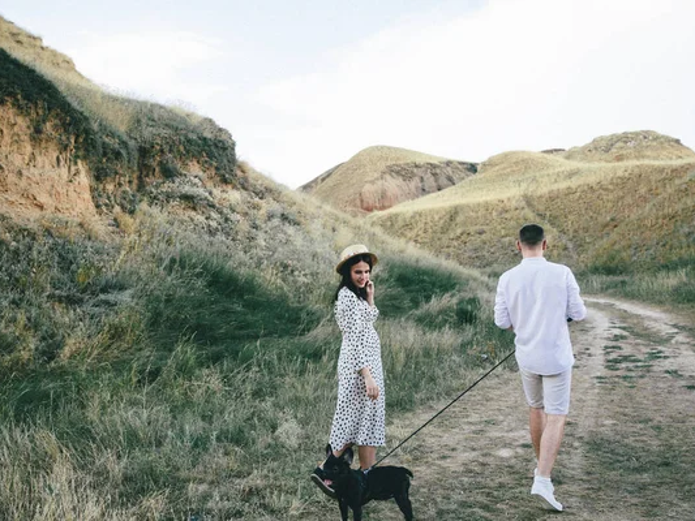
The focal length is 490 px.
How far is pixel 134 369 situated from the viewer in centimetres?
565

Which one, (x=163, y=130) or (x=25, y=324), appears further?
(x=163, y=130)

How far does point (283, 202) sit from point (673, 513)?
14091 millimetres

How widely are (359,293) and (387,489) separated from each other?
1336 mm

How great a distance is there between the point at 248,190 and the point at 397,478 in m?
12.3

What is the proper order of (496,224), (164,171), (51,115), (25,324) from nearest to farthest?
(25,324), (51,115), (164,171), (496,224)

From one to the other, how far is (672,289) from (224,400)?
1616cm

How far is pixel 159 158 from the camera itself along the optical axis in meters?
11.8

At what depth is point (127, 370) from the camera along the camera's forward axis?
5868 mm

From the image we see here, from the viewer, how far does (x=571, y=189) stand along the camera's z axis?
51.1m

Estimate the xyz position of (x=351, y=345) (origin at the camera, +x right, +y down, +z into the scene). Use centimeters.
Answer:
(3, 60, 350)

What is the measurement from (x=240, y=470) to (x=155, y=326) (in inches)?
142

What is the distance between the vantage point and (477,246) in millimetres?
45888

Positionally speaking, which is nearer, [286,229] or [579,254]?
[286,229]

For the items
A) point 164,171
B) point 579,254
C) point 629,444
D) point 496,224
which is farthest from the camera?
point 496,224

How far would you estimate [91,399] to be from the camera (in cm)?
504

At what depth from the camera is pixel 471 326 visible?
1061cm

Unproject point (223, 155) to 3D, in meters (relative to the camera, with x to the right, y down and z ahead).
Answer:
(-3.49, -2.96, 13.97)

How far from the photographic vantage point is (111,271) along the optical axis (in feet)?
24.9

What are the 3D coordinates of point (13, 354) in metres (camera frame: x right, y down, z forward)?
(-3.65, 1.03, 5.44)

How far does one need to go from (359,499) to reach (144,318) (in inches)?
186

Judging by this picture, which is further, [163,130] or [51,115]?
[163,130]

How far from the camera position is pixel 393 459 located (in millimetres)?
4546
